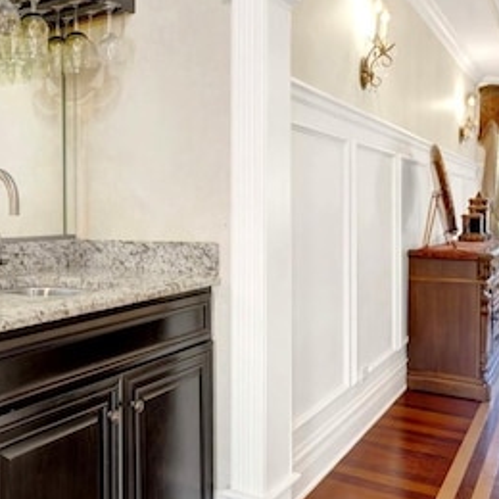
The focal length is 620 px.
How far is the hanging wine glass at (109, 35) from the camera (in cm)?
243.8
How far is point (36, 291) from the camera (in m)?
2.115
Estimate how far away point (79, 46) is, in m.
2.434
